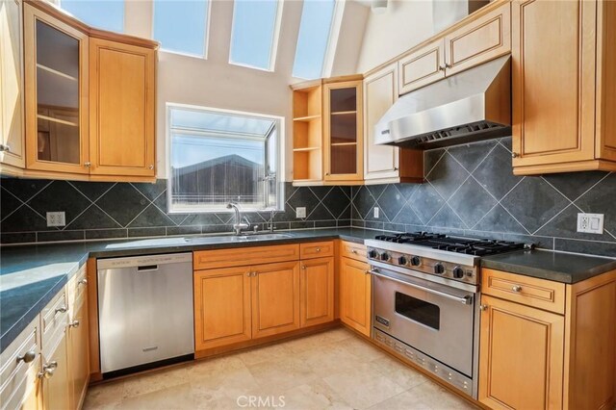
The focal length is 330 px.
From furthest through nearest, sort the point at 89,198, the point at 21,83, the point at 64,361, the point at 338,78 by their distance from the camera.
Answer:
the point at 338,78
the point at 89,198
the point at 21,83
the point at 64,361

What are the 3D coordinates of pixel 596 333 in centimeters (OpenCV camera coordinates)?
(148, 66, 167)

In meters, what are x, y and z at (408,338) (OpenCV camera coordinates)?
(0.72, 0.96, 2.34)

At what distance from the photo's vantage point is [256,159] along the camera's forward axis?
3504 millimetres

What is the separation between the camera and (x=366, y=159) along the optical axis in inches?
121

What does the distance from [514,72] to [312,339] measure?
8.20 ft

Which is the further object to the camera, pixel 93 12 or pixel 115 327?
pixel 93 12

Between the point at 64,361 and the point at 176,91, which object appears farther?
the point at 176,91

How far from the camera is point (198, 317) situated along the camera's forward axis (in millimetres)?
2469

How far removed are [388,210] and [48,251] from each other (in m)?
2.82

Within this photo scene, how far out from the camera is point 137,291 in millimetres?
2268

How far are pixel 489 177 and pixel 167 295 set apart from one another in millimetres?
2515

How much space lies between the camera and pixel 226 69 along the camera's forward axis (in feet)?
10.4

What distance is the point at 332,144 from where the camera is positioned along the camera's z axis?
10.7 ft

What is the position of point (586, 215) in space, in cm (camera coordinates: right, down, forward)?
(165, 6, 193)

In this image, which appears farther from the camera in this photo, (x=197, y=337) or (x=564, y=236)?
(x=197, y=337)

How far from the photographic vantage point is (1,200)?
2.34m

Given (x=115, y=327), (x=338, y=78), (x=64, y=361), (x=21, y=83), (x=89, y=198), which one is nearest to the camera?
(x=64, y=361)

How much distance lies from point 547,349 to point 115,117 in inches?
119

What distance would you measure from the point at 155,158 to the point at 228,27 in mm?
1485

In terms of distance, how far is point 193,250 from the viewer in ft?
8.00

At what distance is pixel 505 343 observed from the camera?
5.72ft

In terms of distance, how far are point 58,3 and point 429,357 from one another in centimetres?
381
